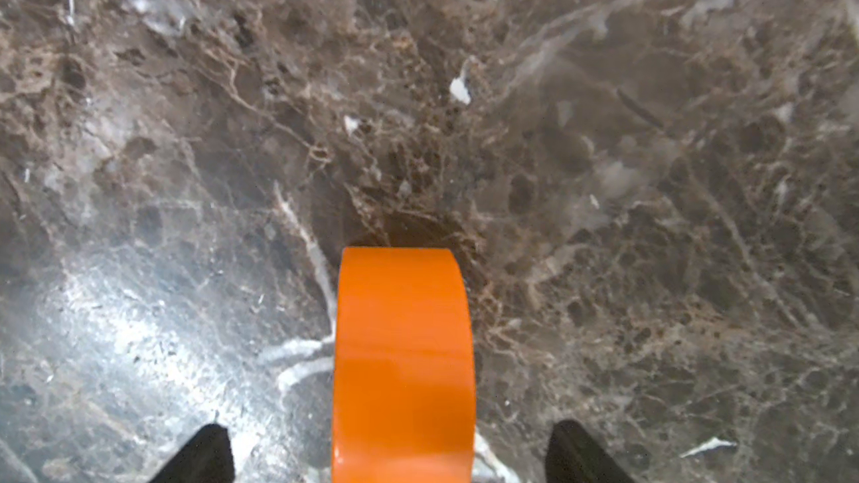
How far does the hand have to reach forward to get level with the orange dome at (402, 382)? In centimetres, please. roughly 0.7cm
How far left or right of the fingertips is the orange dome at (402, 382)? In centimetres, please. 0.2cm right
